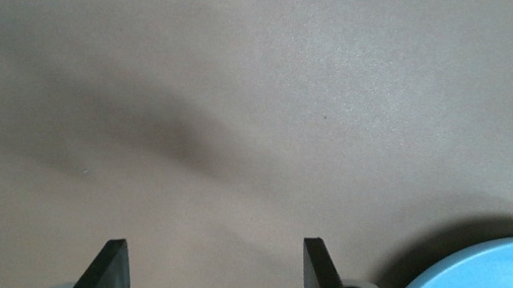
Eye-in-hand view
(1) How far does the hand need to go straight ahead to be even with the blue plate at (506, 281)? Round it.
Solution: around 0.08 metres
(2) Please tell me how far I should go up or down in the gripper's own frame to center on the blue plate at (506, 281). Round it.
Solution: down by 0.06 metres
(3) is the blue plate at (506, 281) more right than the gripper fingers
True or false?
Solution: true
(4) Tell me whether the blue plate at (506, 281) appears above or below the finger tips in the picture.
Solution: below
